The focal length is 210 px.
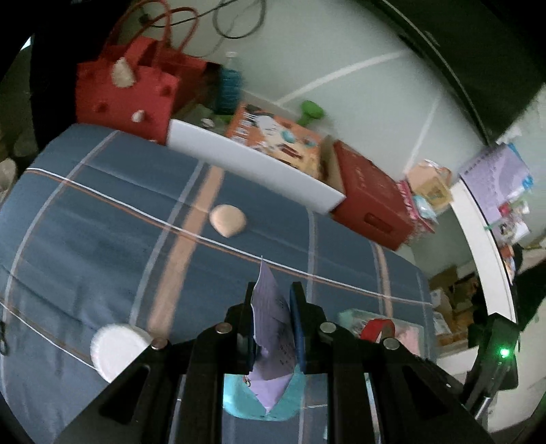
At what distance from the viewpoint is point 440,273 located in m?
1.40

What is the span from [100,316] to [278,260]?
0.27 m

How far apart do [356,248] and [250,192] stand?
0.27 m

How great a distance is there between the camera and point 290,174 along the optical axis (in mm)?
417

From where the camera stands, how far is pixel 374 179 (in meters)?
0.62

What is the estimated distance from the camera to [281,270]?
0.32 m

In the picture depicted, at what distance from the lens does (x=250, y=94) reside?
0.55 meters

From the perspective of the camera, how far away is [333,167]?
55.1cm

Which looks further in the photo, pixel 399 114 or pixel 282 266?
pixel 399 114

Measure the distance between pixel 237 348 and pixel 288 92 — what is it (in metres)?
0.67

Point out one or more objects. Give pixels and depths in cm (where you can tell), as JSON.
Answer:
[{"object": "folded lilac paper", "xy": [271, 327]}, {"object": "green dumbbell", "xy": [312, 111], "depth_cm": 52.8}, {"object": "red felt handbag", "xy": [126, 92], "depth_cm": 27.0}, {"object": "blue plaid bedspread", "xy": [102, 239], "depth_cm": 20.6}]

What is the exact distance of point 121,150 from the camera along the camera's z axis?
0.910 ft

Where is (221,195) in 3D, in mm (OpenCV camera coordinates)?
(-84, -66, 339)

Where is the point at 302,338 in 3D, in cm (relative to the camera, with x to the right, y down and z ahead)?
(1.2, 3.9, 7.3)

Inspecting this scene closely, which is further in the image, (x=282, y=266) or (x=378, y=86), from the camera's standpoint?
(x=378, y=86)

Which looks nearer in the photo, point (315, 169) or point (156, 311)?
point (156, 311)

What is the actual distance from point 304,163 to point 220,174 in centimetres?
21.2

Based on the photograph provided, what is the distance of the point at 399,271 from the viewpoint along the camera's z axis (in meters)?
0.50
